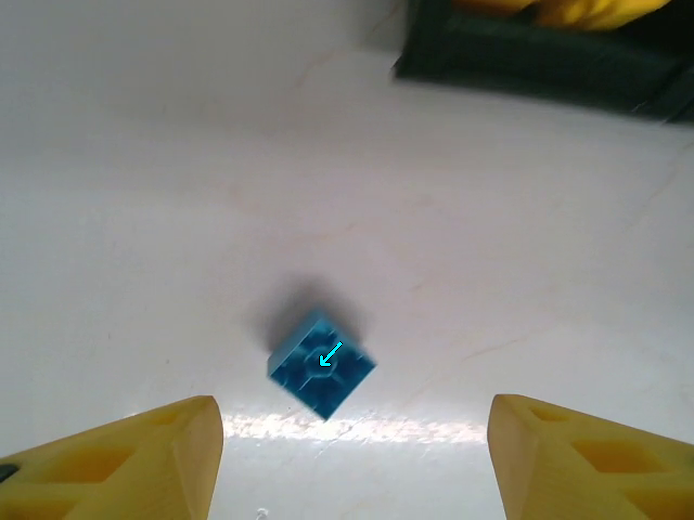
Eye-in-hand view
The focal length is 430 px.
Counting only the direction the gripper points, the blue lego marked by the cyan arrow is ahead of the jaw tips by 73 millimeters.
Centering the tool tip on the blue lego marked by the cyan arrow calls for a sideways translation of 13 millimeters to the left.
